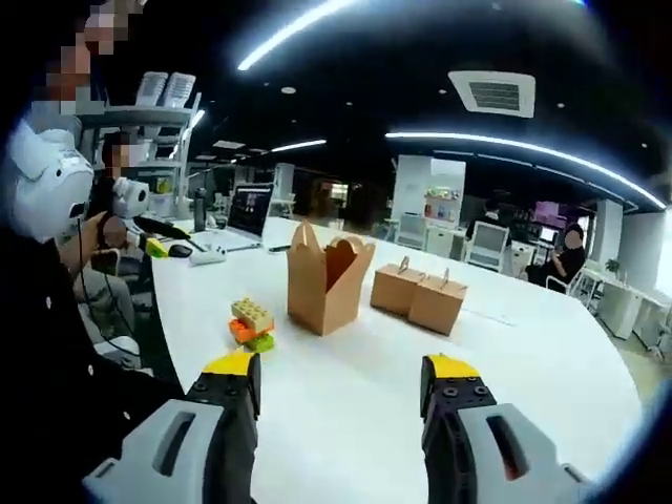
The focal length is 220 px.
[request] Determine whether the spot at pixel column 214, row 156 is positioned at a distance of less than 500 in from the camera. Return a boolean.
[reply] true
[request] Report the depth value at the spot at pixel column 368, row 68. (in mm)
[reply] Somewhere near 1901 mm.
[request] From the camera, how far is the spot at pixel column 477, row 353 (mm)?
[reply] 317 mm from the camera.
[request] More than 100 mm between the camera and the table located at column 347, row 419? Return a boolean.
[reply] true
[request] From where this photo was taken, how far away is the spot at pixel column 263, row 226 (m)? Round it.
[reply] That's 0.86 m.
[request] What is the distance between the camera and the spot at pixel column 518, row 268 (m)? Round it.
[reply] Around 2.21 m.
